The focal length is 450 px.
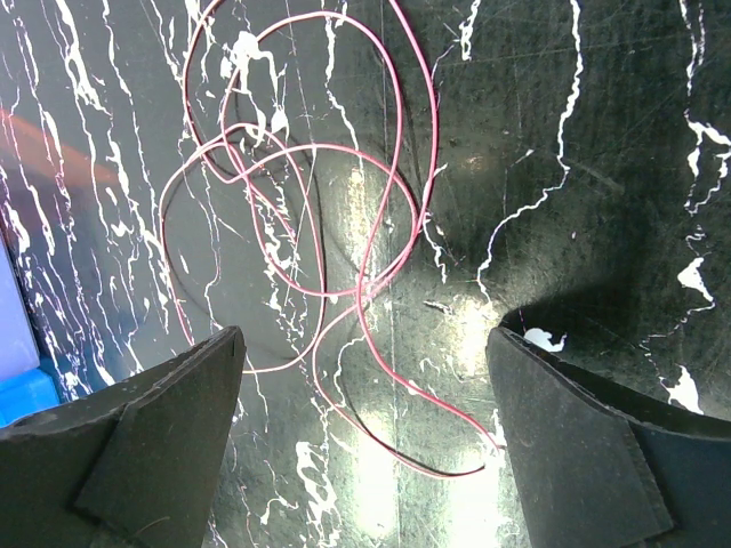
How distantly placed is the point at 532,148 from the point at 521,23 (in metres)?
0.033

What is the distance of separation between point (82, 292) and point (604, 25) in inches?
14.11

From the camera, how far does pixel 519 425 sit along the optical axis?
4.69 inches

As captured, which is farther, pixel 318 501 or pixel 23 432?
pixel 318 501

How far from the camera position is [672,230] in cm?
11.4

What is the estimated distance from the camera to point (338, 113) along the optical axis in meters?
0.158

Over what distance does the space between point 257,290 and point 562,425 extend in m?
0.156

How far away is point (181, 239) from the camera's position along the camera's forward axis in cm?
23.6

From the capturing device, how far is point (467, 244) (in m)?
0.147

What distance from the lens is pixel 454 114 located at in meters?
0.135

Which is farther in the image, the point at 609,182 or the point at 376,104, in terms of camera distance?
the point at 376,104

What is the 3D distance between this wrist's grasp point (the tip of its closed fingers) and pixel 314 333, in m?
0.058

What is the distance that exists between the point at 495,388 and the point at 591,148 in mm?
77

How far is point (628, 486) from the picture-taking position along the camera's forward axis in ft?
0.228

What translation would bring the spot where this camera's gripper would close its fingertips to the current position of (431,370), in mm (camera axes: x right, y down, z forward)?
(25, 16, 22)

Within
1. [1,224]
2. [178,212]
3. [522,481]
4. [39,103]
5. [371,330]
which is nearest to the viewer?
[522,481]

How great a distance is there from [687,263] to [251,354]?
19.2 centimetres

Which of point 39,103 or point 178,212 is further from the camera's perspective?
point 39,103

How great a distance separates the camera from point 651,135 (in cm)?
11.0

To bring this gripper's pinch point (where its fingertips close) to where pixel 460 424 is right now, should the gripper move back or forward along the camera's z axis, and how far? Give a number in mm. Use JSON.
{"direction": "forward", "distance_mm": 23}

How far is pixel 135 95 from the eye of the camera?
0.220 m

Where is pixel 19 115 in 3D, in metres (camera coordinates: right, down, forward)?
(-0.235, -0.109, 0.296)

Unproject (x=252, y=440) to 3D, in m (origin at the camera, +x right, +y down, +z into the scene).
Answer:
(-0.069, 0.094, 0.261)

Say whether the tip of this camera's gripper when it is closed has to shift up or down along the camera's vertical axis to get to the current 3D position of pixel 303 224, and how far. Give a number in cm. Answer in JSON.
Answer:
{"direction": "up", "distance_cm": 4.2}

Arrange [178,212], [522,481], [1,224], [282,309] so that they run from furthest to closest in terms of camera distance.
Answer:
[1,224] → [178,212] → [282,309] → [522,481]

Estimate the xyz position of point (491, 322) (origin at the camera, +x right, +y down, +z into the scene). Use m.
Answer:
(0.041, 0.015, 0.151)

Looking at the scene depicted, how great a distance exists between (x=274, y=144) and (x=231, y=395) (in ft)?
0.327
